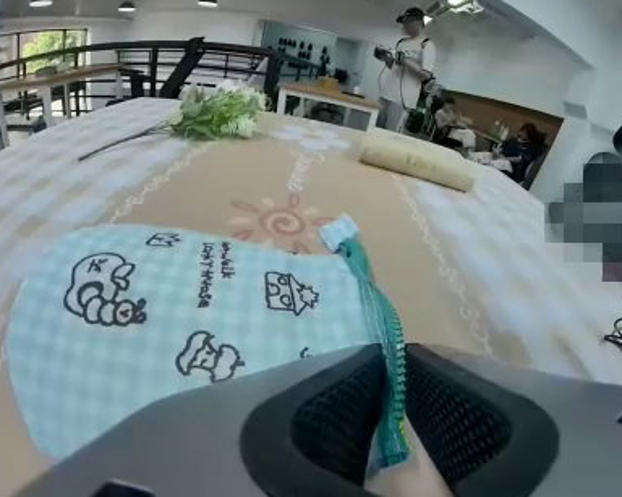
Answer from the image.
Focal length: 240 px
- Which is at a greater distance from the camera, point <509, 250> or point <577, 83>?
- The more distant is point <577, 83>.
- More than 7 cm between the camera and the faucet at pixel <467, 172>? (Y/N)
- I can't answer that: there isn't a faucet in the photo.
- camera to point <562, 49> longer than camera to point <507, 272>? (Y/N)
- Y
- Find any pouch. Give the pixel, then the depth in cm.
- <178, 316>, 10.8 cm
